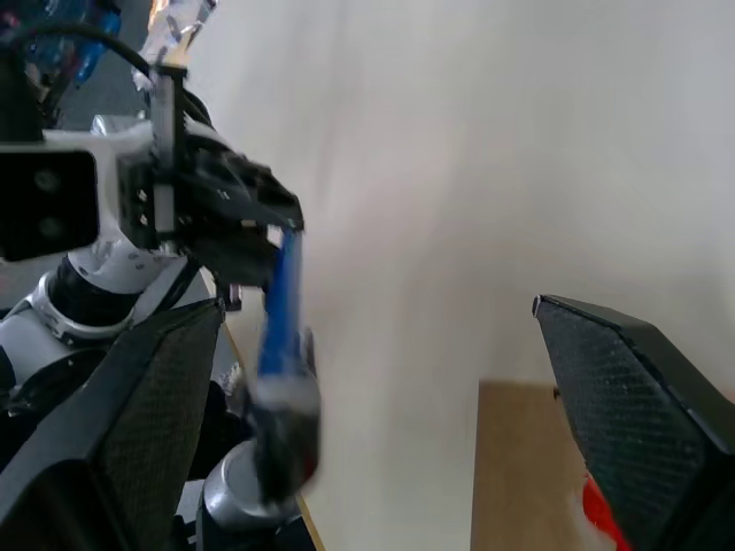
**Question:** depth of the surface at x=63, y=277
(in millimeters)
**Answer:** That's 293mm.

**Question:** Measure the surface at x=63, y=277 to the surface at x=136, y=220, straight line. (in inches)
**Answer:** approx 5.4in

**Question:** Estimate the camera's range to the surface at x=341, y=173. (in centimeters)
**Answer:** 34.5cm, roughly.

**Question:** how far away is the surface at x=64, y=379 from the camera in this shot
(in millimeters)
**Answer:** Estimated at 327mm.

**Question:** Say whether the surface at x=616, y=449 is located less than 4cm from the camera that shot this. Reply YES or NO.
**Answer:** NO

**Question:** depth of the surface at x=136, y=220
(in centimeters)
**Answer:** 19.5cm from the camera.

